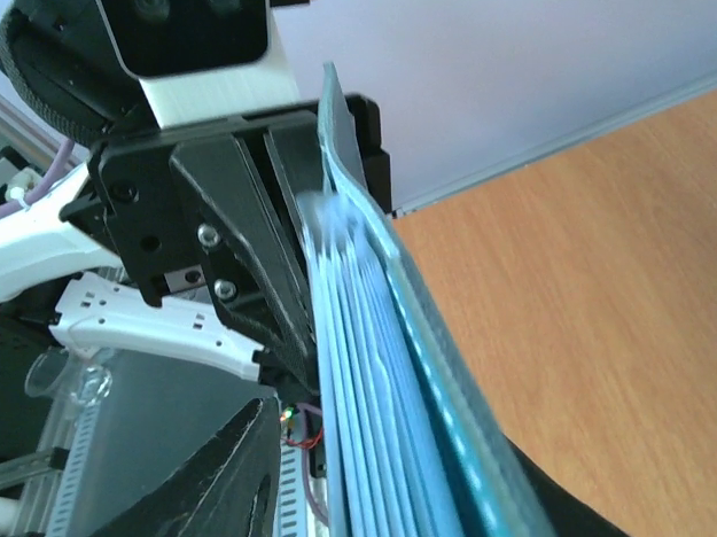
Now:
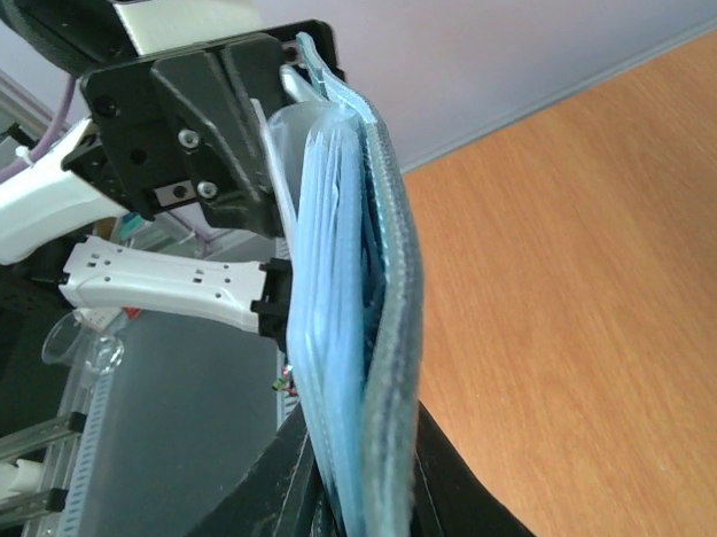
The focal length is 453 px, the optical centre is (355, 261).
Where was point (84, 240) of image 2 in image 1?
[79, 276]
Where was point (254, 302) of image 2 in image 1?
[256, 352]
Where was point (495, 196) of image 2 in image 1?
[503, 242]
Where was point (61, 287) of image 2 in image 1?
[51, 327]
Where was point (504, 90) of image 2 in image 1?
[513, 131]
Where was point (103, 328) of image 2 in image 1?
[91, 357]
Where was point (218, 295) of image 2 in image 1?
[219, 343]
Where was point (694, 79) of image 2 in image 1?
[707, 134]
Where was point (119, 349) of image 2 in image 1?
[107, 379]
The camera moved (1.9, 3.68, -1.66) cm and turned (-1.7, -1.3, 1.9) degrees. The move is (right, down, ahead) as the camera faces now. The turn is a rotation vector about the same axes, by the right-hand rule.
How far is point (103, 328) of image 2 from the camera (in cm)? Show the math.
In image 1: (91, 357)
Lens distortion: small
Without the rotation = (91, 357) rotated by (1.7, 1.3, -1.9) degrees = (109, 350)
Disparity in y = 350 - 328 = 22 px
Pixels from centre = 350 - 261 = 89 px
Depth = (focal length × move down - pixels from centre × move ahead) / disparity = (453 × 3.68 - 89 × (-1.66)) / 22 = (1667.04 - (-147.74)) / 22 = 1814.78 / 22 = 82.5 cm
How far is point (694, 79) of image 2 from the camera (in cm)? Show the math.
In image 1: (707, 134)
Lens distortion: small
Without the rotation = (707, 134) rotated by (1.7, 1.3, -1.9) degrees = (722, 105)
Disparity in x = 722 - 694 = 28 px
Pixels from centre = 722 - 355 = 367 px
Depth = (focal length × move right - pixels from centre × move ahead) / disparity = (453 × 1.9 - 367 × (-1.66)) / 28 = (860.7 - (-609.22)) / 28 = 1469.92 / 28 = 52.5 cm
